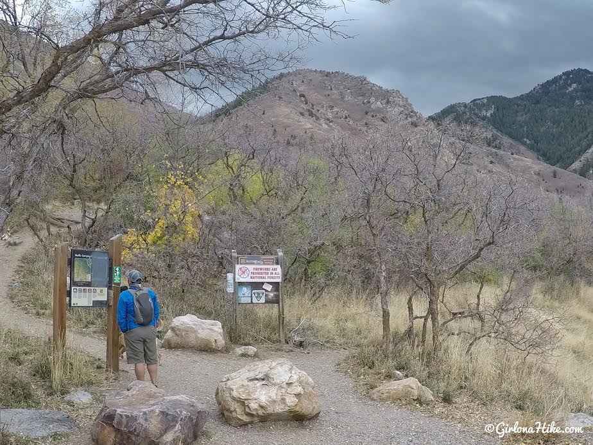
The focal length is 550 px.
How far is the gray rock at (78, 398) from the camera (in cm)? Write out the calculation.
Opposite edges: (64, 397), (92, 399)
True span ≈ 32.2 cm
Span in the image = √((92 − 64)² + (399 − 397)²) = 28 px
Distance = focal length × true span / span in the image = 550 × 32.2 / 28 = 632.5 cm
